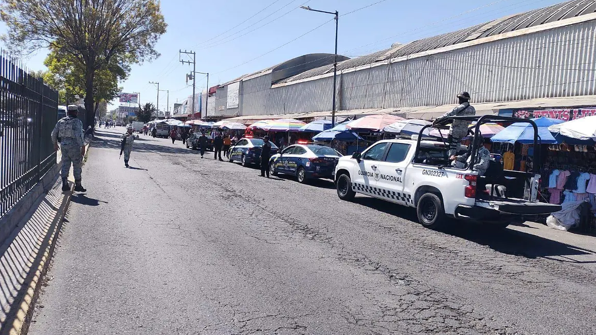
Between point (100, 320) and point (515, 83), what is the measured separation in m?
18.0

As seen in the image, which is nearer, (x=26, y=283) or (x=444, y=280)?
(x=26, y=283)

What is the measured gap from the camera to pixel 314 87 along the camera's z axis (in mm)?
35074

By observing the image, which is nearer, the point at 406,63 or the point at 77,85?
the point at 406,63

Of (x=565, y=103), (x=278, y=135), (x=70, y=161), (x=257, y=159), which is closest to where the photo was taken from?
(x=70, y=161)

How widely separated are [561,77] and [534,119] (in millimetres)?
4831

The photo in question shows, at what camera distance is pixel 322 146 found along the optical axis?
1868 cm

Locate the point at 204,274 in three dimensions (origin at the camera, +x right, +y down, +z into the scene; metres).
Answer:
(-1.11, 1.28, 5.90)

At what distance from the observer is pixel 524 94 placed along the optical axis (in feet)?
59.7

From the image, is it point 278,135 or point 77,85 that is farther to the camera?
point 77,85

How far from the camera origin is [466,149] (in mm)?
10133

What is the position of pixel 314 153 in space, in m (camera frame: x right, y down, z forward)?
(0.59, -0.51, 17.82)

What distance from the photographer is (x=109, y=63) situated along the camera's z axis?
4742 centimetres

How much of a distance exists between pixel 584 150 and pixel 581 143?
783mm

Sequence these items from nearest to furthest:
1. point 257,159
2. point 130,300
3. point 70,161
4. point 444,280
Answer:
1. point 130,300
2. point 444,280
3. point 70,161
4. point 257,159

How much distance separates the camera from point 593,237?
1062cm

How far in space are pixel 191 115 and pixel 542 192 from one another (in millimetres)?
65210

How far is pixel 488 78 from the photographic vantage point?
20.1 meters

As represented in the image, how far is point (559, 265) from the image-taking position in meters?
7.43

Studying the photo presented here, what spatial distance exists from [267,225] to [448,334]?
5087mm

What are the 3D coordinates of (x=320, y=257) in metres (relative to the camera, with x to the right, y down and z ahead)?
(0.31, 1.27, 7.01)

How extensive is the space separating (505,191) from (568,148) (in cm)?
372

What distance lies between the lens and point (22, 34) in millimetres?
37801
